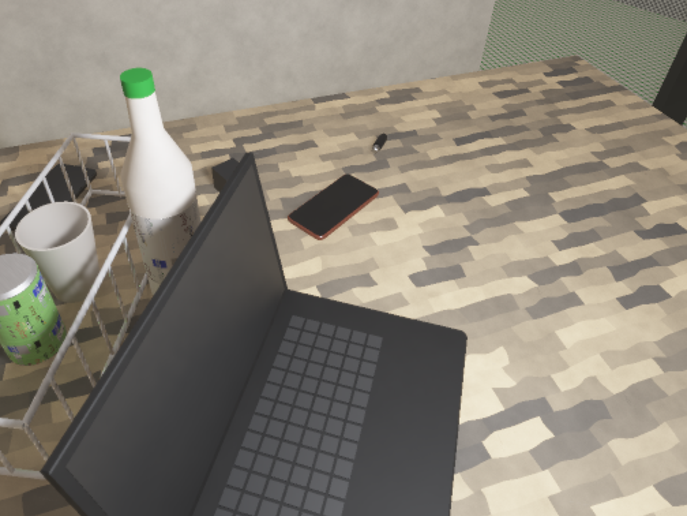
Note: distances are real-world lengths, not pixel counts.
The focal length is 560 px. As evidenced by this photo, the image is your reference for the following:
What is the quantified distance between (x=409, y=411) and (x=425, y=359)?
0.224 ft

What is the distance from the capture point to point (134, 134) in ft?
1.766

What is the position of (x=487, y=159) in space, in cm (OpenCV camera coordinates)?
(24.1, -16.8, 94.6)

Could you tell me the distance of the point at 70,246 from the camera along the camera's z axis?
0.617 metres

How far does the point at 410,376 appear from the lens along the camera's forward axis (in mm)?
638

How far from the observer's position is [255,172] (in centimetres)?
58.0

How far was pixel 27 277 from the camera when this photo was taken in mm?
559

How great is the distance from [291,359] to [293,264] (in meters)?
0.157

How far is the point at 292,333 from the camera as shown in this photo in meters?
0.665

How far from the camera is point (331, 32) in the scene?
1343 millimetres

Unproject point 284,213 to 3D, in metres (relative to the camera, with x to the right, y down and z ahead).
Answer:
(-0.090, -0.067, 0.826)

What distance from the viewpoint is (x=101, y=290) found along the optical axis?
70.8 cm

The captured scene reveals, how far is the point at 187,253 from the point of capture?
0.465 m

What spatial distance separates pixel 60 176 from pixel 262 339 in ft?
1.509

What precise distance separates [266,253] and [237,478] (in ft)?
0.755

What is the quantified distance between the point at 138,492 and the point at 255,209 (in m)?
0.284

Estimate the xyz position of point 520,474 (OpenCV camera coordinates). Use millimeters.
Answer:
(172, 211, 585)
